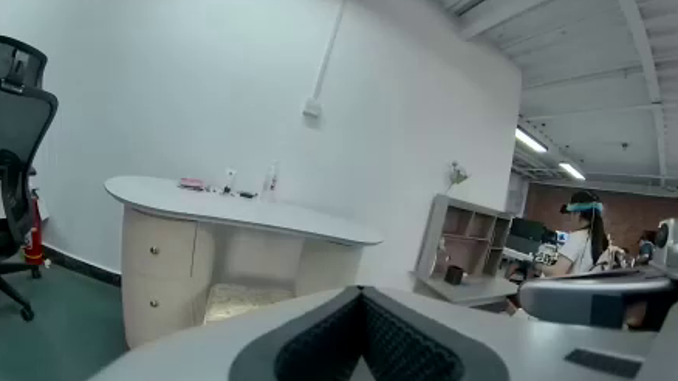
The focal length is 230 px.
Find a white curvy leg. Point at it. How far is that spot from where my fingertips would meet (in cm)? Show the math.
Where the fingertips would meet: pixel (371, 283), depth ≈ 11.0 cm
White curvy leg: pixel (328, 265), depth ≈ 96.6 cm
Forward = object depth − fingertip depth = 96.6 − 11.0 = 85.6 cm
Right of the fingertips ≈ -12.2 cm
Down from the fingertips ≈ 33.5 cm
Total distance = √(forward² + right² + down²) = √(85.6² + (-12.2)² + 33.5²) = 92.7 cm
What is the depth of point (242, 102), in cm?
118.3
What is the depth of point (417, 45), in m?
1.575
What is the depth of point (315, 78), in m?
1.325
